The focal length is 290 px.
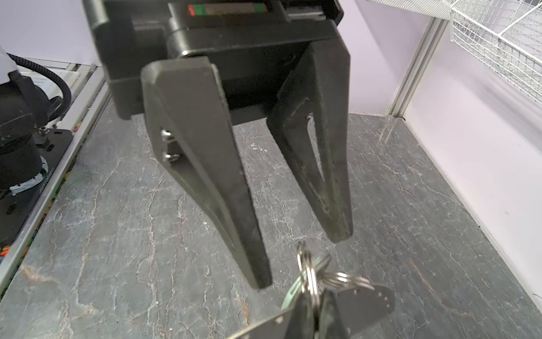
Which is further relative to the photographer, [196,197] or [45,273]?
[45,273]

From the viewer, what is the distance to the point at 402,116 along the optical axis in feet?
2.609

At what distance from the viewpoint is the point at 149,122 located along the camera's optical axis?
0.386 ft

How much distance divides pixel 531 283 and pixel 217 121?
604 mm

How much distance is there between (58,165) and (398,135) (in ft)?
2.265

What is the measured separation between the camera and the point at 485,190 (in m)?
0.537

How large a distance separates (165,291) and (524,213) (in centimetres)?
58.3

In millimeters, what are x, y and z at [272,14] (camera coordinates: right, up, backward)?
(1, 59, -115)

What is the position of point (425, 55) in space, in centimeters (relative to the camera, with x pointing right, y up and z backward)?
(41.0, 28.0, -69.7)

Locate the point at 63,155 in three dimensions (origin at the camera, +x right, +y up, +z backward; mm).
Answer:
(-313, 24, -497)

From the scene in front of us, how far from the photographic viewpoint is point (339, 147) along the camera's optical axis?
128mm

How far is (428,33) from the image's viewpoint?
0.673m

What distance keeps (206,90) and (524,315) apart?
0.565 metres

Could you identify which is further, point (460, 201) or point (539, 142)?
point (460, 201)

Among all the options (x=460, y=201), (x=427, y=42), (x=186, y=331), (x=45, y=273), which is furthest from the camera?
(x=427, y=42)

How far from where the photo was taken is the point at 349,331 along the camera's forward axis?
11.0cm

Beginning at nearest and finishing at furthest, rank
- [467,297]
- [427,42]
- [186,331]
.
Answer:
[186,331]
[467,297]
[427,42]

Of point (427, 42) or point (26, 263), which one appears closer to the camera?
point (26, 263)

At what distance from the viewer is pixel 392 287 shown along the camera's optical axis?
0.417 meters

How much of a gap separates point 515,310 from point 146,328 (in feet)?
1.690

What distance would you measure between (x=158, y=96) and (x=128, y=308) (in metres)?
0.335

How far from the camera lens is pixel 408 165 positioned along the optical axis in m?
0.629

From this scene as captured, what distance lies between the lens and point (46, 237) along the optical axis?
16.13 inches
